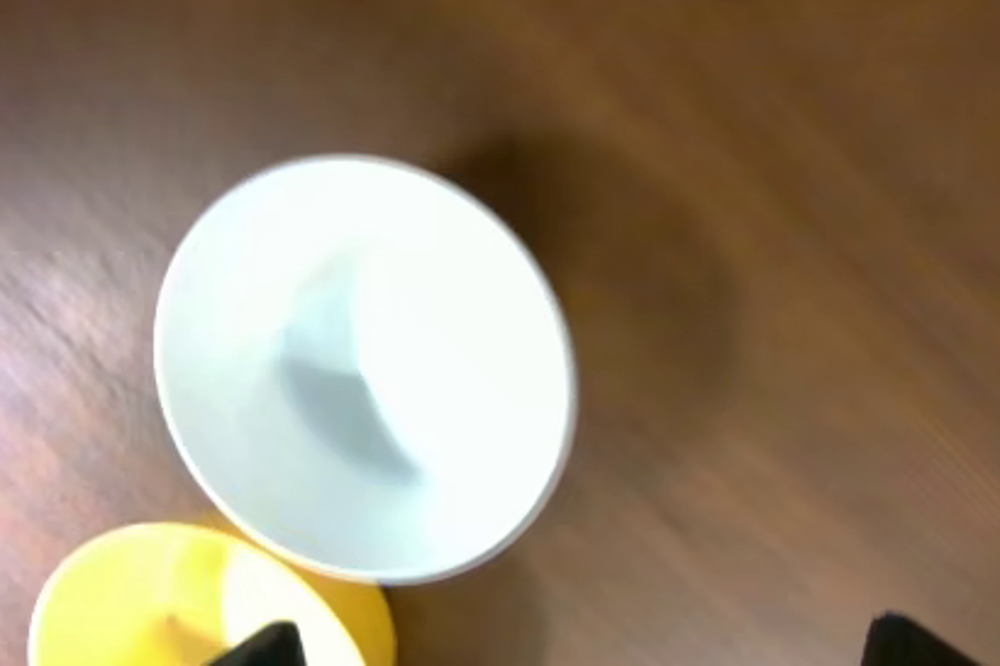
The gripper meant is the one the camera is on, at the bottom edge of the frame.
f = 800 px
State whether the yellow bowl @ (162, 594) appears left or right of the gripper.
Left
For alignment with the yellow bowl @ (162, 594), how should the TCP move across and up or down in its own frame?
Left by 0.158 metres; down by 0.125 metres
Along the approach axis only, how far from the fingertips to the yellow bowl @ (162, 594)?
0.153 metres
